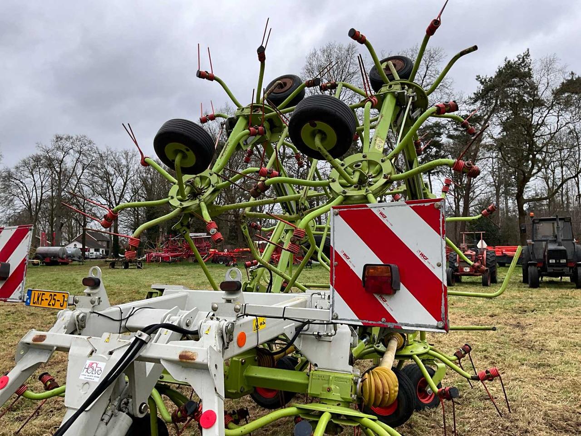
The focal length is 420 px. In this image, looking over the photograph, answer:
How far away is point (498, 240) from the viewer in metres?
28.6

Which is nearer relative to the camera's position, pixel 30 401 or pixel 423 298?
pixel 423 298

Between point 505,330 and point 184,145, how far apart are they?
567cm

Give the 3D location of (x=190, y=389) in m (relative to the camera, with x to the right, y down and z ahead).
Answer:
(-0.95, 1.62, 4.00)

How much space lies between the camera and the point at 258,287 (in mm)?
4543

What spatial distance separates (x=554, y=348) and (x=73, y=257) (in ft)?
105

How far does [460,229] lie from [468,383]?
24728 millimetres

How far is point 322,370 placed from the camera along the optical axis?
2520 millimetres

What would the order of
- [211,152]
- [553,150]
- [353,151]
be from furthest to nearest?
[553,150] → [353,151] → [211,152]

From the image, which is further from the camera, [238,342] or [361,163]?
[361,163]

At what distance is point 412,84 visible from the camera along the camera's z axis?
4.04 m

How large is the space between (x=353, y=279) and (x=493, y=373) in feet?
4.92

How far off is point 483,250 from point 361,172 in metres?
13.4

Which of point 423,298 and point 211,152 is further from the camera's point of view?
point 211,152

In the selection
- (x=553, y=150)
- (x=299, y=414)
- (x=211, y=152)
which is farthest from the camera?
(x=553, y=150)

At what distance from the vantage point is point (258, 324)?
229cm

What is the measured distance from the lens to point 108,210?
10.1 feet

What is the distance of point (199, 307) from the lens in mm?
3262

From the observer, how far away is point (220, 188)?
3582mm

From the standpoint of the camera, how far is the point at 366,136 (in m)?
3.64

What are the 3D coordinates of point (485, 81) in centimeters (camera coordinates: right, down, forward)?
(1049, -734, 2272)

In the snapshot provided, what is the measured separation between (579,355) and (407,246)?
13.8 feet

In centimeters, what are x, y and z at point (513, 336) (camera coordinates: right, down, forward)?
(315, 167, 597)
